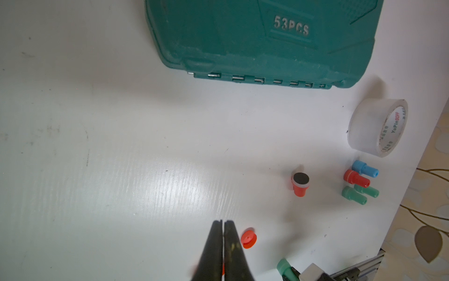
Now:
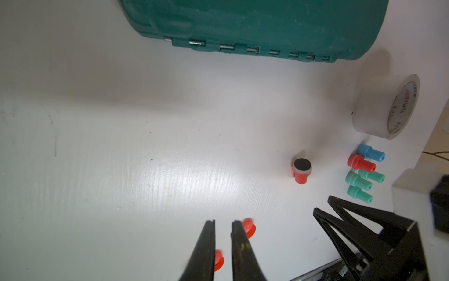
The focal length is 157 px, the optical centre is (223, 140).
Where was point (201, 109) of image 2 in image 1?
[212, 127]
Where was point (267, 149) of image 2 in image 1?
[269, 163]
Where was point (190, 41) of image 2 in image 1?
[208, 74]
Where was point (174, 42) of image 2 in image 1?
[196, 74]
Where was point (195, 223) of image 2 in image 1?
[201, 231]
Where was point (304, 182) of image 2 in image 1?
[303, 195]
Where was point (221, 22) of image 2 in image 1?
[235, 62]
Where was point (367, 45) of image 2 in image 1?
[357, 77]
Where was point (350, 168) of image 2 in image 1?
[346, 182]
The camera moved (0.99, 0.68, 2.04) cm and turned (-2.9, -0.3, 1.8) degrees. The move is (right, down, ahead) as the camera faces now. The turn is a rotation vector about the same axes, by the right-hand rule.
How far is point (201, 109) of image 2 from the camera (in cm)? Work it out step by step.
In image 1: (212, 127)
Lens distortion: small
With the camera's turn undone = (212, 127) rotated by (2.9, 0.3, -1.8) degrees = (212, 119)
Disparity in x = 212 - 201 = 11 px
Pixels from centre = 212 - 223 = -11 px
Depth = (focal length · move right - pixels from centre · move ahead) / disparity = (157 · 0.99 - (-11) · 2.04) / 11 = (155.43 - (-22.44)) / 11 = 177.87 / 11 = 16.2 cm
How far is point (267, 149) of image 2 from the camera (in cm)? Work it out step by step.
In image 1: (269, 163)
Lens distortion: small
With the camera's turn undone = (269, 163) rotated by (2.9, 0.3, -1.8) degrees = (270, 154)
Disparity in y = 154 - 149 = 5 px, too small to triangulate
Depth ≈ 21.5 cm
